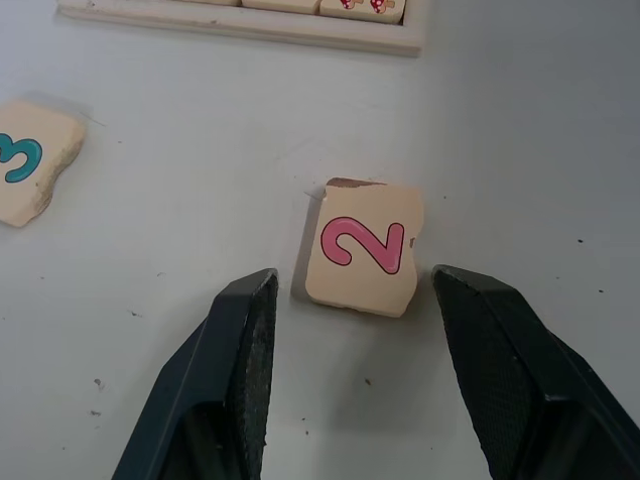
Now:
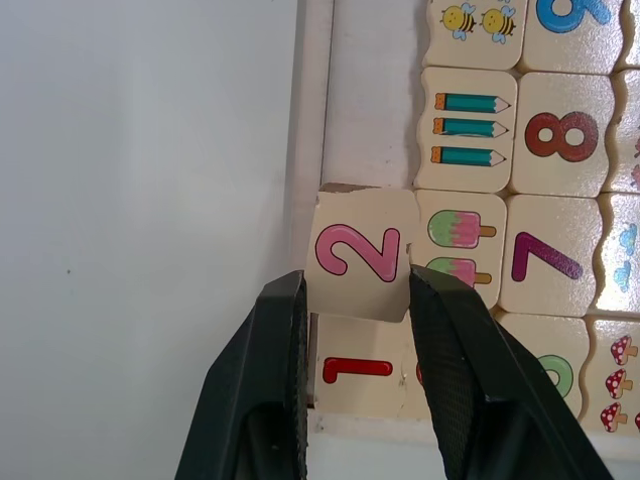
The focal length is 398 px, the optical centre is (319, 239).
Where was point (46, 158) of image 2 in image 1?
out of view
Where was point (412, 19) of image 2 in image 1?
out of view
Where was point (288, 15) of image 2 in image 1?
out of view
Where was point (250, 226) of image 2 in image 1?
out of view
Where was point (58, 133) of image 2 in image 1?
out of view
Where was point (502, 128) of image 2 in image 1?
out of view
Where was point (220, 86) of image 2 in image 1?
out of view
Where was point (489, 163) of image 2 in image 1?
out of view
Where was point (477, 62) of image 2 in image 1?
out of view
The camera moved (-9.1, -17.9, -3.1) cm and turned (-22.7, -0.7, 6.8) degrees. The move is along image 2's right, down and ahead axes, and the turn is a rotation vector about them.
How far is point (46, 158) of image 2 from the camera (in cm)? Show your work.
In image 1: out of view, so can't triangulate
Estimated depth ≈ 12.1 cm
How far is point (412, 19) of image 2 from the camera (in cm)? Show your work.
In image 1: out of view, so can't triangulate
Estimated depth ≈ 11.5 cm
